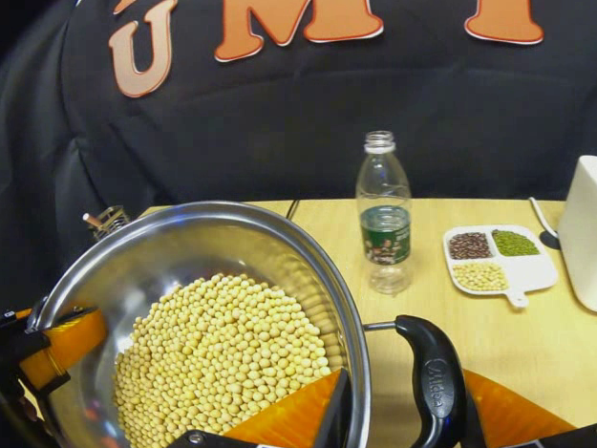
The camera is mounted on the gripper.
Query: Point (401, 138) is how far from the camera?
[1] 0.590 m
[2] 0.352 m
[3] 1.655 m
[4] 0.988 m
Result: [1]
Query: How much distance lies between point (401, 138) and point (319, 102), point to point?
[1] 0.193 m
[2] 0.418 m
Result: [1]
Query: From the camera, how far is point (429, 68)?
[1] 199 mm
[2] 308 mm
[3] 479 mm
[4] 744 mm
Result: [3]
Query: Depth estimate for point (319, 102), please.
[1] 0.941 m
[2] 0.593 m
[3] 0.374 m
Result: [2]
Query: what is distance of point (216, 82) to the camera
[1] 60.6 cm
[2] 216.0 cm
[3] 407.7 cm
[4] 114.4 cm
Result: [1]
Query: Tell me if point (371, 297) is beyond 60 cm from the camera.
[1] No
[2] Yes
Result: [1]
